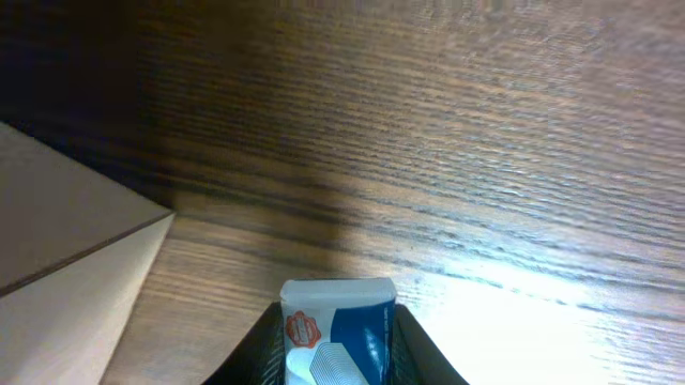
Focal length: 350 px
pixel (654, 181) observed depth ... 115 millimeters
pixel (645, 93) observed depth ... 110 millimeters
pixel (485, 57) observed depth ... 110 millimeters
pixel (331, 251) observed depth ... 126 millimeters
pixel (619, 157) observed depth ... 114 millimeters
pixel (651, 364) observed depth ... 128 millimeters
